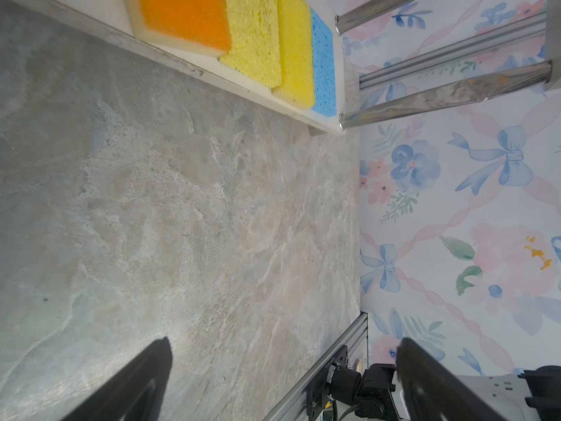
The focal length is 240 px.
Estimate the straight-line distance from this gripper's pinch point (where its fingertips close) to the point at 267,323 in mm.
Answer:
291

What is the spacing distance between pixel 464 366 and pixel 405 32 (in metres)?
0.85

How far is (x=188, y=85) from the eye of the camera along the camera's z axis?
260 mm

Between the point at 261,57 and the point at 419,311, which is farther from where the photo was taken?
the point at 419,311

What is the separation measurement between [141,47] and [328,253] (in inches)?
18.82

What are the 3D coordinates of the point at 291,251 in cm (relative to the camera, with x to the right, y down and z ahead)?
(2.0, 7.0, 42.0)

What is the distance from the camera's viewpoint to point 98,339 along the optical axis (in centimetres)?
18.9

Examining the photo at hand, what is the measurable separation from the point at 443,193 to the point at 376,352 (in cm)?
51.4

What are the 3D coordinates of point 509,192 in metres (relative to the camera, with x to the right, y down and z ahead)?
(0.581, -0.042, 0.590)

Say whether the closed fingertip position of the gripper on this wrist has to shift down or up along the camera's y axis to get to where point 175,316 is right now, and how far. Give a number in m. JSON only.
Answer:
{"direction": "down", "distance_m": 0.050}

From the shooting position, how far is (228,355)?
29.7 cm

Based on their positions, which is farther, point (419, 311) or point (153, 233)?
point (419, 311)

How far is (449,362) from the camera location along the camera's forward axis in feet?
2.11

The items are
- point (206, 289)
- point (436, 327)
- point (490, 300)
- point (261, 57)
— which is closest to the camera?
point (261, 57)

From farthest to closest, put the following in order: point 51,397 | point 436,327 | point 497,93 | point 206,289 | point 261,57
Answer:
point 436,327
point 497,93
point 206,289
point 261,57
point 51,397

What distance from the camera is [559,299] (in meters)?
0.53

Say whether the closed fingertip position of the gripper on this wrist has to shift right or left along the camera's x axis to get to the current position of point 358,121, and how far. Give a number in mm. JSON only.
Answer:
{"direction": "right", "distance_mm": 140}

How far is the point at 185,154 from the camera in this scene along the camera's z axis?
255 millimetres

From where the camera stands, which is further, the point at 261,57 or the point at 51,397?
the point at 261,57

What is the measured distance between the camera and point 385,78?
759 millimetres

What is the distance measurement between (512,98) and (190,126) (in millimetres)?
787

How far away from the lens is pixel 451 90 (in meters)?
0.35

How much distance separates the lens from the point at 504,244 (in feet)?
1.93

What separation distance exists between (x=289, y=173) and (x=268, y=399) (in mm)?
342

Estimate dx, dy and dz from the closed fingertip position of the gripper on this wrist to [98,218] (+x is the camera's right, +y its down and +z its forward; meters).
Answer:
(-0.147, -0.047, 0.099)

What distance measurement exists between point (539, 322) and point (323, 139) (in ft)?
2.14

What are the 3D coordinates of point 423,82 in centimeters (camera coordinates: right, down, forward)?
(43.4, -36.1, 71.8)
